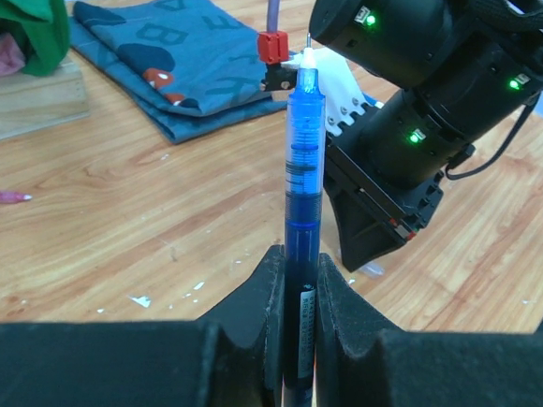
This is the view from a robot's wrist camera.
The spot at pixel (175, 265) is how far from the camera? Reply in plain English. Close to 32.7cm.
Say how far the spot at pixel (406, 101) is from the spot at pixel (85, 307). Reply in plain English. Close to 25.6cm.
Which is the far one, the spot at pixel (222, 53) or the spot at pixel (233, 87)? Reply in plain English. The more distant is the spot at pixel (222, 53).
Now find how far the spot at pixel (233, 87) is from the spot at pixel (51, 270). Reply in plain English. 23.7cm or so.
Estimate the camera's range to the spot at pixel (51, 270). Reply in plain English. I'd say 30.9cm.
